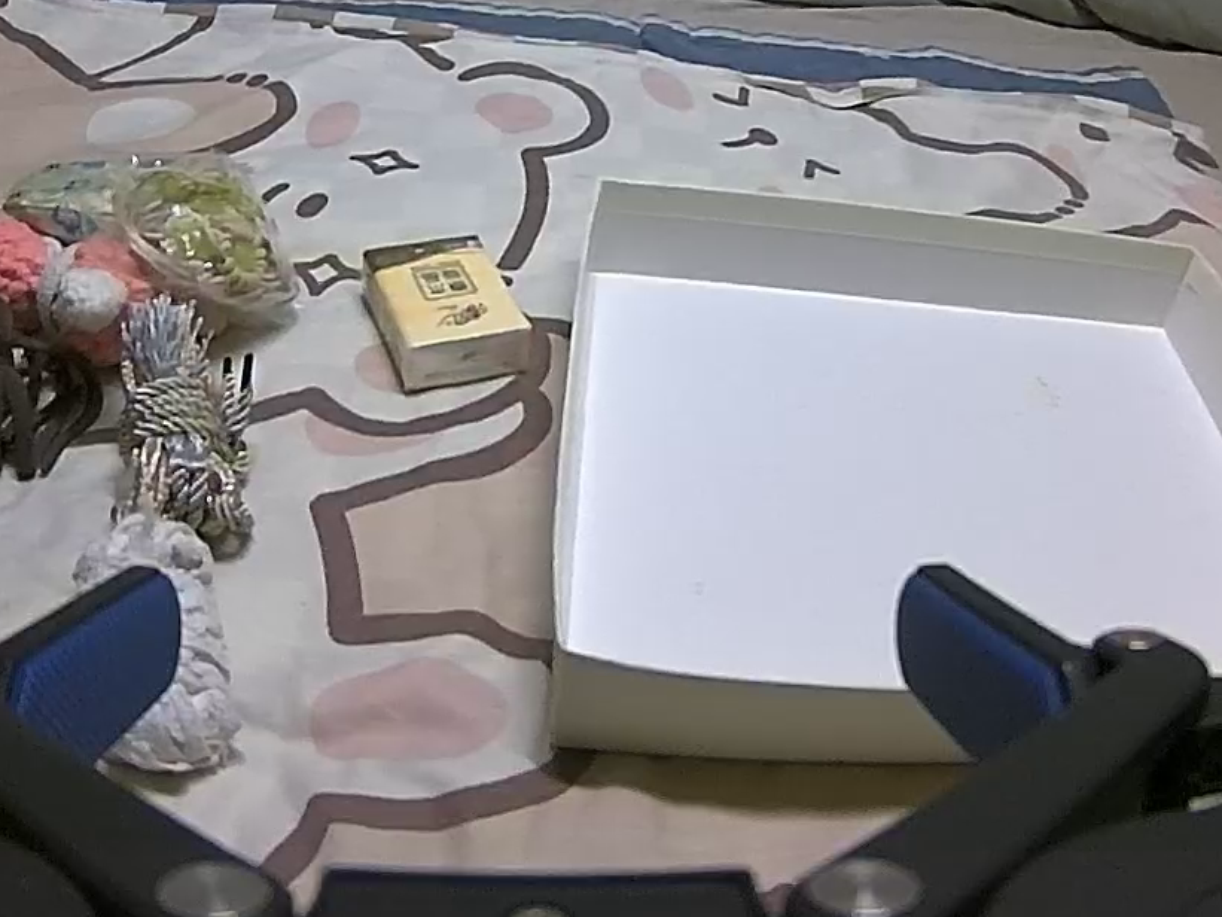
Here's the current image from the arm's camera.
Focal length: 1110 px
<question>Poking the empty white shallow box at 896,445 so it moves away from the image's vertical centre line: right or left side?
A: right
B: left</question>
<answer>B: left</answer>
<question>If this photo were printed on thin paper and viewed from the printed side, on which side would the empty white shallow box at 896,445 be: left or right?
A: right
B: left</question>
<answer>A: right</answer>
